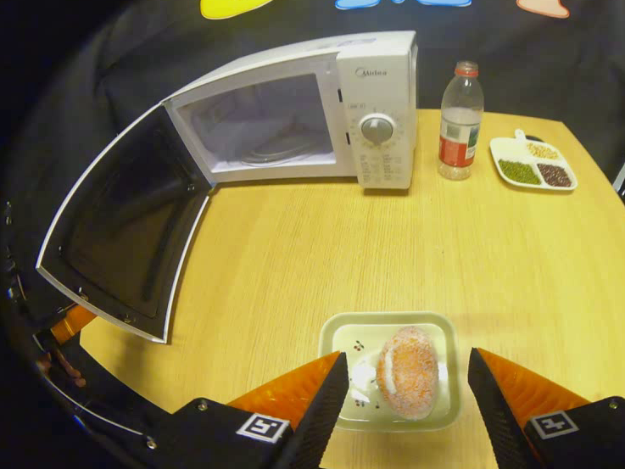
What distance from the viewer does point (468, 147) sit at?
1.076ft

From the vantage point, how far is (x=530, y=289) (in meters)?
0.24

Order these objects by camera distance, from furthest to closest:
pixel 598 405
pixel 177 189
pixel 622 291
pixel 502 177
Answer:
pixel 177 189, pixel 502 177, pixel 622 291, pixel 598 405

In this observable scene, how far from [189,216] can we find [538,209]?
0.61 metres

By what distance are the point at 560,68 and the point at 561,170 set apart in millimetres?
407

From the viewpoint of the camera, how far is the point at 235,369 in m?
0.30

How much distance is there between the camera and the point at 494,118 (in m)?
0.48

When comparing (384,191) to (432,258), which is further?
(384,191)

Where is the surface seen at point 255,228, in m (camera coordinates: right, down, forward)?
(-0.096, -0.011, 0.448)

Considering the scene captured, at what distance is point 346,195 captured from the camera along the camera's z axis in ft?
1.42

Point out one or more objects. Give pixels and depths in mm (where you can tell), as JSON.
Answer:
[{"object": "sugared doughnut", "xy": [409, 372]}, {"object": "tabletop", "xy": [523, 273], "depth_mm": 255}, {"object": "water bottle", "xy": [460, 122]}, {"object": "small square plate", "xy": [371, 332], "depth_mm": 279}, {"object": "microwave oven", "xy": [337, 116], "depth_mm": 345}]

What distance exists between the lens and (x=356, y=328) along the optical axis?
0.29 m

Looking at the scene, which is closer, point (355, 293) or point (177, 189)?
point (355, 293)

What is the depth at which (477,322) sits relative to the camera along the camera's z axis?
0.24 metres

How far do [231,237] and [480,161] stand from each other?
46.1cm

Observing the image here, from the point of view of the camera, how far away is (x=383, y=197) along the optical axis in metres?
0.41

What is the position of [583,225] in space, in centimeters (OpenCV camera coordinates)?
(39.5, -2.3, 25.4)

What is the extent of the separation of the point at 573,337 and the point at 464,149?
0.33 meters
